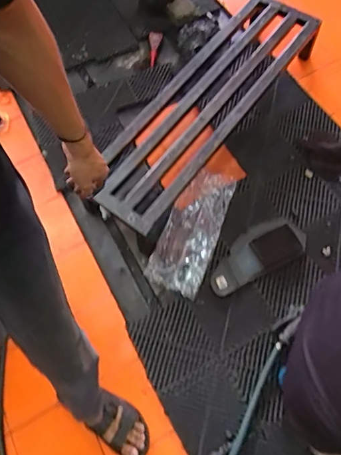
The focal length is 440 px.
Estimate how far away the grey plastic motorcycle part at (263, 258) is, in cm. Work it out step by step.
Opposite edges: (210, 284), (304, 233)
True span ≈ 32.6 cm
Apparent span = √((304 − 210)² + (284 − 233)²) = 107 px
Distance = focal length × true span ÷ apparent span = 440 × 32.6 ÷ 107 = 134.1 cm
